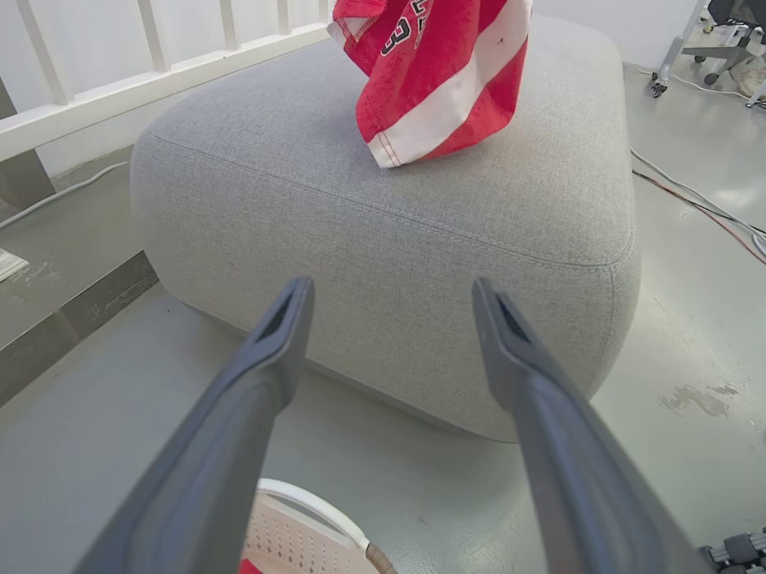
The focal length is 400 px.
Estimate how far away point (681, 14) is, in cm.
190.2
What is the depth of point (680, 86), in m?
1.998
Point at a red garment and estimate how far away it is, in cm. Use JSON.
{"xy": [445, 68], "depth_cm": 30.5}
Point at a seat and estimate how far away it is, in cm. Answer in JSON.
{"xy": [428, 233], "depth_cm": 31.9}
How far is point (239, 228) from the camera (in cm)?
37.2
